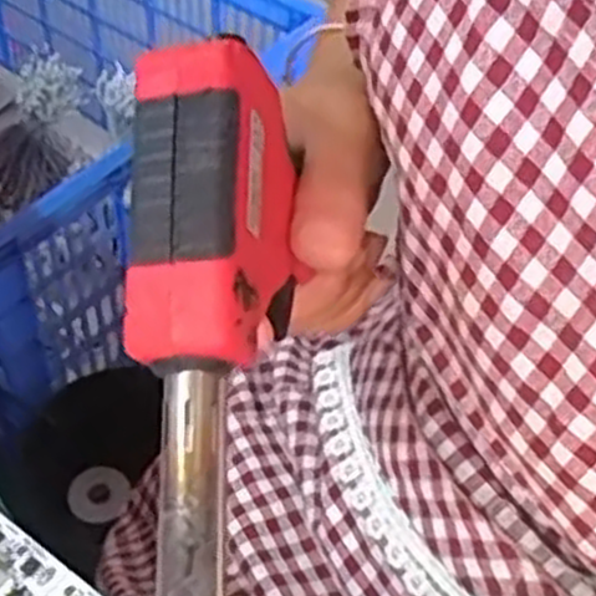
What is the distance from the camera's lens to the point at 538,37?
0.730 ft

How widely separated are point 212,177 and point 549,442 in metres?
0.111

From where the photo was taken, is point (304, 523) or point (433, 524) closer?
point (433, 524)

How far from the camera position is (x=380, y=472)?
0.366m

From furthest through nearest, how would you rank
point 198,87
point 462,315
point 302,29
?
point 302,29 → point 462,315 → point 198,87

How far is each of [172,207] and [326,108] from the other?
3.48 inches

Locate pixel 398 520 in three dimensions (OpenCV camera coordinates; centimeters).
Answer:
(3.5, 7.8, 35.3)

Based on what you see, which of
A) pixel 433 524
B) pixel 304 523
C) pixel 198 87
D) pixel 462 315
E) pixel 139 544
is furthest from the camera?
pixel 139 544

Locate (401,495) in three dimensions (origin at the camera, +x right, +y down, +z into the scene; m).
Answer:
(0.036, 0.069, 0.354)

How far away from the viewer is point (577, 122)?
21.8cm

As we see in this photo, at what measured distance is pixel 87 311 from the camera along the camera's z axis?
0.958 meters

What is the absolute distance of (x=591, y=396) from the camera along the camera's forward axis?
0.797 ft

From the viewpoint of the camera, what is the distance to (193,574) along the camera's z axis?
220mm

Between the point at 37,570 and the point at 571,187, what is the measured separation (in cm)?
18.5

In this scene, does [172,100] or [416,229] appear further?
[416,229]

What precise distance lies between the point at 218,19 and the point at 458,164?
0.902m

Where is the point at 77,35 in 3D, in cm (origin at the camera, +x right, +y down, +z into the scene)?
(-29.2, -34.8, 127.6)

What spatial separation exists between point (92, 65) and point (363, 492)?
102.5 cm

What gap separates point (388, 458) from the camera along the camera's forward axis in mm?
360

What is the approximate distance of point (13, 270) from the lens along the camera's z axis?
32.20 inches

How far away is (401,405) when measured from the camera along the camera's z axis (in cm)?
36.3

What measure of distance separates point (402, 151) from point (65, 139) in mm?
1135

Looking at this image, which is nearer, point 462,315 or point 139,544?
point 462,315
